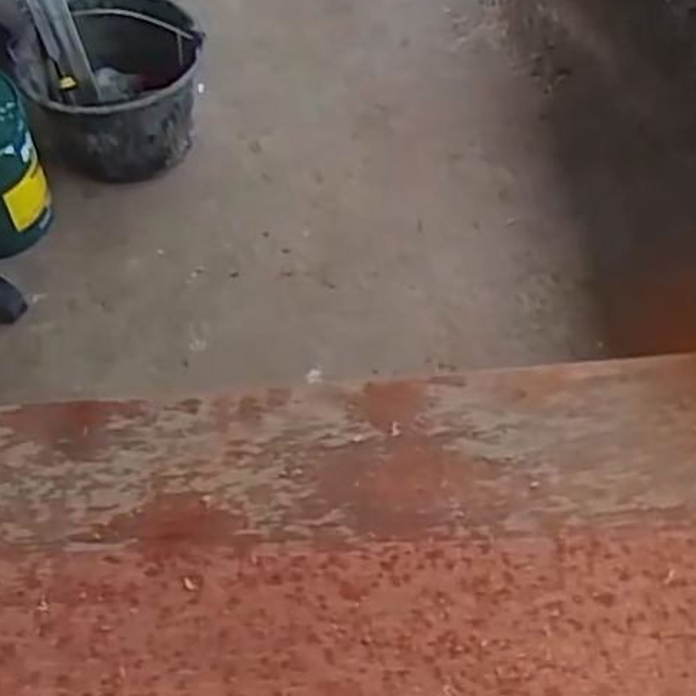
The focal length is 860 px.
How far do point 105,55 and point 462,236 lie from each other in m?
0.614

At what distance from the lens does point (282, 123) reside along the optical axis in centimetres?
137.6

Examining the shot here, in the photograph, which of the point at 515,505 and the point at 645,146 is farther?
the point at 645,146

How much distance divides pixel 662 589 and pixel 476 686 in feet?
0.391

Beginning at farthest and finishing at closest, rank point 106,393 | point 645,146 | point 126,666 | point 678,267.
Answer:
point 645,146, point 678,267, point 106,393, point 126,666

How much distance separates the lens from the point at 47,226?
1.220m

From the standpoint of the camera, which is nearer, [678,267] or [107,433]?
[107,433]

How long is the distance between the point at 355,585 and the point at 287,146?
991 mm

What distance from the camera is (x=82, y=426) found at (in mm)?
523

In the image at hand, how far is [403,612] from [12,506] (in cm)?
23.5

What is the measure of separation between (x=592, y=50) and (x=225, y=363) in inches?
35.93

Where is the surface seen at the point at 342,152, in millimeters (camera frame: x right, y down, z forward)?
(-10, -314, 1370)

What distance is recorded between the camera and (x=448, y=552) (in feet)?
1.619

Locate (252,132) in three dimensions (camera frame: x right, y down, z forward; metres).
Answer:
(-0.153, -0.344, 1.351)

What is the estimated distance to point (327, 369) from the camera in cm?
117.9

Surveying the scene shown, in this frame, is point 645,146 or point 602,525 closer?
point 602,525

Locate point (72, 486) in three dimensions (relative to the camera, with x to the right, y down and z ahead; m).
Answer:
(-0.165, 0.083, 0.504)

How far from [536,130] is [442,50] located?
233mm

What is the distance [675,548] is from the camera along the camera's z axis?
1.637ft

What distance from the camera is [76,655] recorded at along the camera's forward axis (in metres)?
0.459

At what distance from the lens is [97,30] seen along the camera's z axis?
1272 millimetres

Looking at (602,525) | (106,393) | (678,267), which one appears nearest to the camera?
(602,525)

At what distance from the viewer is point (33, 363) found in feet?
3.670
